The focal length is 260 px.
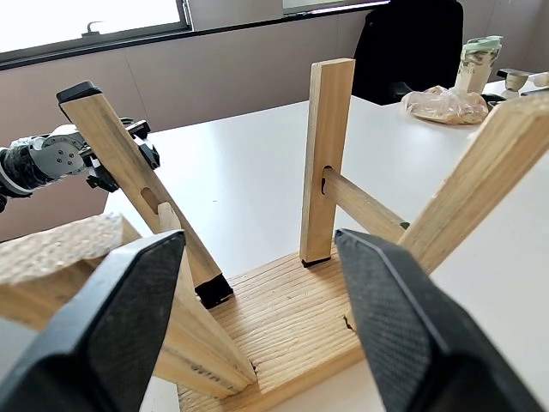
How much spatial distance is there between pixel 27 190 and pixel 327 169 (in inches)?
15.98

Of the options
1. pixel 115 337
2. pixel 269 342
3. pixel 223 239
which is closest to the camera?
pixel 115 337

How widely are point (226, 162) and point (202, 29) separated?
87.8 cm

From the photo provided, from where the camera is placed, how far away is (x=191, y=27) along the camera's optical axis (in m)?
1.105

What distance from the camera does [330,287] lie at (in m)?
0.281

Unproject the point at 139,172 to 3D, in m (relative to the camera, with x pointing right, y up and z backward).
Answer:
(-0.118, 0.045, -0.239)

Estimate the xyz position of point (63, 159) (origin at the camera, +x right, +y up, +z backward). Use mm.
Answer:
(-267, 81, -341)

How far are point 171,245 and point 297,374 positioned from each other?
18.3 cm

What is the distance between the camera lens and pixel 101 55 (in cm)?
104.6

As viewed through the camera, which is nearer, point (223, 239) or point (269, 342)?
point (269, 342)

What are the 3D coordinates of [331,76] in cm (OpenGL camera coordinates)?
(4.8, 11.0, -19.8)

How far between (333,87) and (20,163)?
400 millimetres

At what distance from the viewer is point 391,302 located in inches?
2.54

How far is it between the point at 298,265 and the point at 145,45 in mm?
1212

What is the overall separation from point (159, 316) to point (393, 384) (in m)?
0.067

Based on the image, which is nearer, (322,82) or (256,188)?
(322,82)

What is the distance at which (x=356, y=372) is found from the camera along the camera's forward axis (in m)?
0.241

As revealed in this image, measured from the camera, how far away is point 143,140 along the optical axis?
28.3cm

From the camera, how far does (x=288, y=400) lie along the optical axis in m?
0.229

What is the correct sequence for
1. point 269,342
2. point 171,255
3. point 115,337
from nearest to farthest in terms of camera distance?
1. point 115,337
2. point 171,255
3. point 269,342

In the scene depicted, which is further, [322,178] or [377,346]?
[322,178]

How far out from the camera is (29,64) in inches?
38.84

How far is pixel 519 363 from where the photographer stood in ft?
0.759
